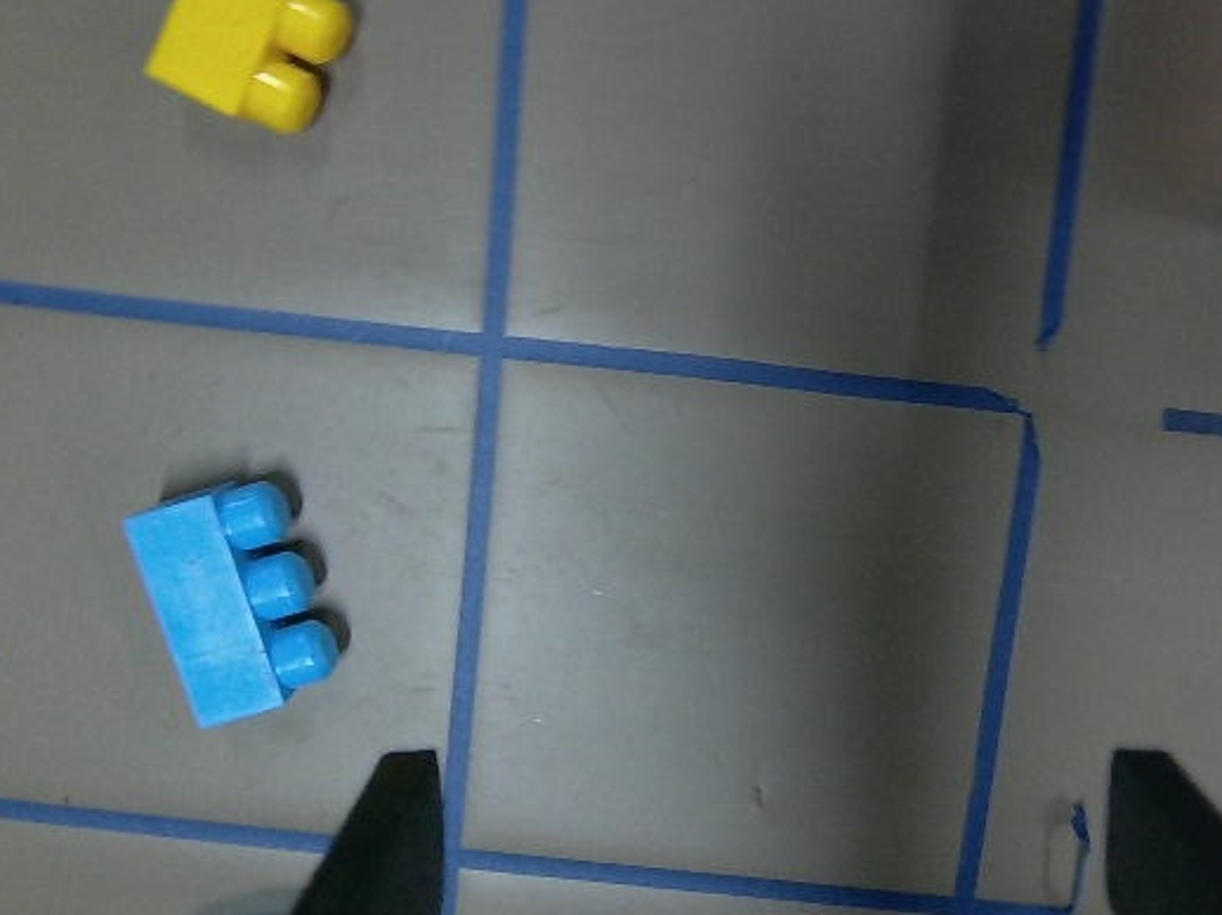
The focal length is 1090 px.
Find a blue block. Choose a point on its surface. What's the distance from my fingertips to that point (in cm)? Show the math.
Where the fingertips would meet: pixel (782, 767), depth ≈ 16.0 cm
Blue block: pixel (227, 600), depth ≈ 45.5 cm
Forward = object depth − fingertip depth = 45.5 − 16.0 = 29.5 cm
Right of the fingertips ≈ -20.8 cm
Down from the fingertips ≈ 3.6 cm
Straight-line distance = √(forward² + right² + down²) = √(29.5² + (-20.8)² + 3.6²) = 36.3 cm
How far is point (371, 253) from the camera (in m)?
0.469
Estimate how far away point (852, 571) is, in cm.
49.1
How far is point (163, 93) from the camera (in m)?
0.458
